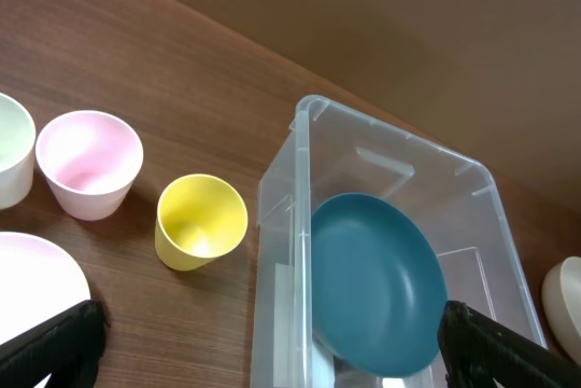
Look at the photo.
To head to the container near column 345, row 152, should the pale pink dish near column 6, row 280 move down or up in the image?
up
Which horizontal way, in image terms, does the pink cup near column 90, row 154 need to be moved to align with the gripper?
right
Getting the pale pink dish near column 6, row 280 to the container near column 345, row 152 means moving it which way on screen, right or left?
right
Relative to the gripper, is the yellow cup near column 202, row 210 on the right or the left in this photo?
left
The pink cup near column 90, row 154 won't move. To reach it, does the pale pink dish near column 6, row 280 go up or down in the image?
up
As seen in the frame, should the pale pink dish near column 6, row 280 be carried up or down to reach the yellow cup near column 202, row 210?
up
